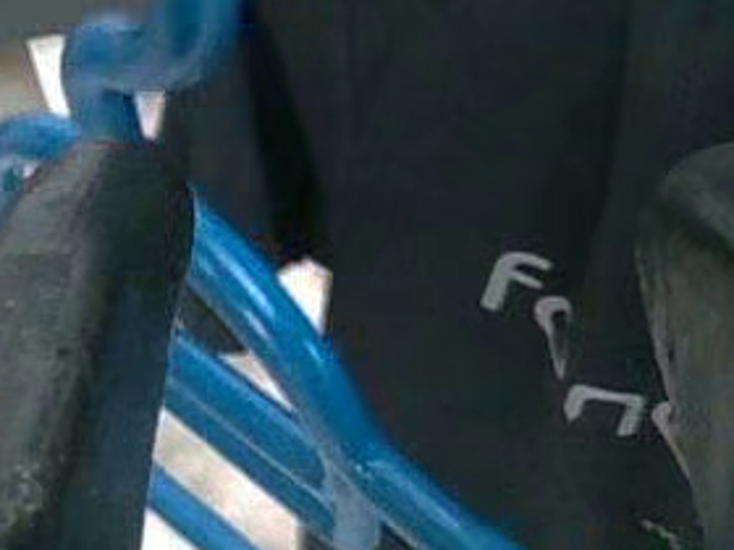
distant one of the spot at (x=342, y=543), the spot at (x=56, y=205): the spot at (x=342, y=543)
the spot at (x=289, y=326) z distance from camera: 5.5 inches
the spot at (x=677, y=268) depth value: 3.6 inches
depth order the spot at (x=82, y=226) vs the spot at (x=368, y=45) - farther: the spot at (x=368, y=45)
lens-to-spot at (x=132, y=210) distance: 3.2 inches
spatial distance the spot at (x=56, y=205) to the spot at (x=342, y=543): 4.1 inches
